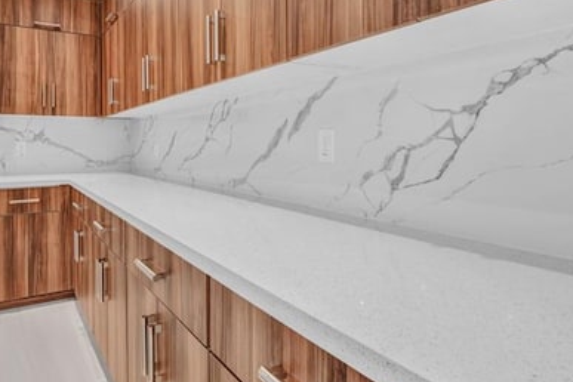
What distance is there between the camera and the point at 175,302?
1098mm

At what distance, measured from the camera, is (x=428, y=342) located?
22.2 inches

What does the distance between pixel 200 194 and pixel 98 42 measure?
1.92 m

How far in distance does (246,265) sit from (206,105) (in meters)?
1.50

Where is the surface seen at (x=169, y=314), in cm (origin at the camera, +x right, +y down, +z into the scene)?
(-33, 34, 115)

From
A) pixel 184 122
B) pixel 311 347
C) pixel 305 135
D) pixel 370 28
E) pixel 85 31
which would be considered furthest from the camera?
pixel 85 31

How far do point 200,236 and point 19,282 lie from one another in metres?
2.32

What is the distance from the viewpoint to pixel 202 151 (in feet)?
7.36

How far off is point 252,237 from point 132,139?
2646mm

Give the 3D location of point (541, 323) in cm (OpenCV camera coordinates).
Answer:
(33, 17, 65)

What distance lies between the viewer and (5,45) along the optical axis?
257 cm

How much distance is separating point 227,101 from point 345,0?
114cm

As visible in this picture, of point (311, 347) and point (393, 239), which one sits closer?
point (311, 347)

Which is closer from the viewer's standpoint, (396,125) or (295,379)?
(295,379)

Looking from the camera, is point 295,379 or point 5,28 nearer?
point 295,379

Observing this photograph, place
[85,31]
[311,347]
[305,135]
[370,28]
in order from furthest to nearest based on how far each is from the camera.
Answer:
1. [85,31]
2. [305,135]
3. [370,28]
4. [311,347]

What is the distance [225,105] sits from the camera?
6.59 feet

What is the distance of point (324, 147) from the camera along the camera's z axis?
1481 millimetres

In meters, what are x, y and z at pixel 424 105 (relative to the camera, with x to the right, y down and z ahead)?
(0.36, -0.24, 1.18)

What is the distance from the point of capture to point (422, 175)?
1203mm

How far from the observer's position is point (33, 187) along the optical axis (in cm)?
260

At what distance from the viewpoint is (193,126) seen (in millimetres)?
2344

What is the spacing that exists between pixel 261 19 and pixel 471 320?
955 millimetres
